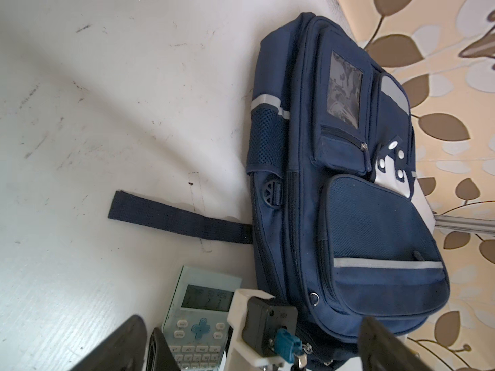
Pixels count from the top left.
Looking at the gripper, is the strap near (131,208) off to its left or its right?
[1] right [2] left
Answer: [2] left
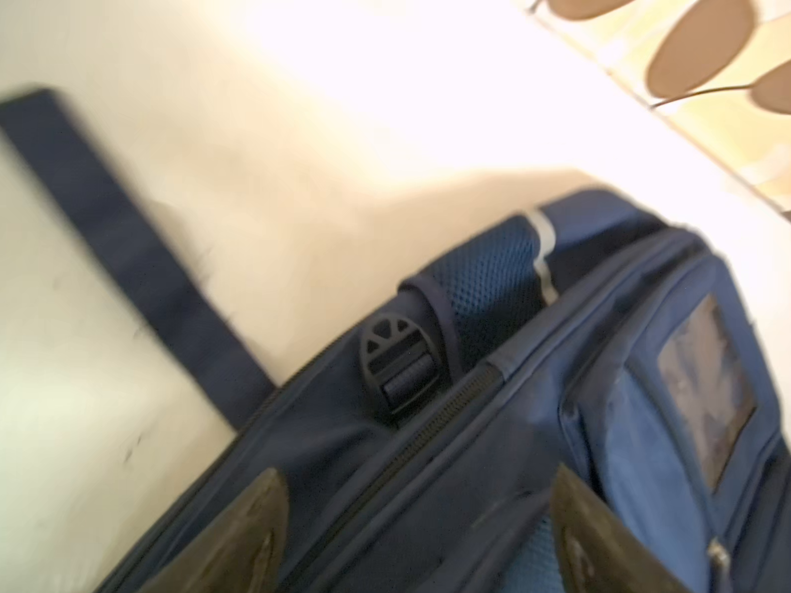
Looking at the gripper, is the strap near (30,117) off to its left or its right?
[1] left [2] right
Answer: [1] left
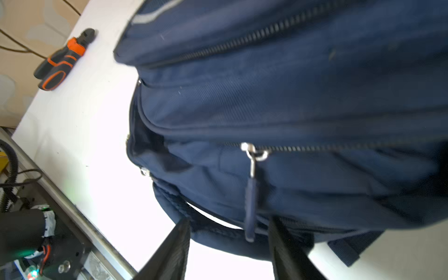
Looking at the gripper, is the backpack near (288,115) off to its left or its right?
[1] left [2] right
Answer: [2] right
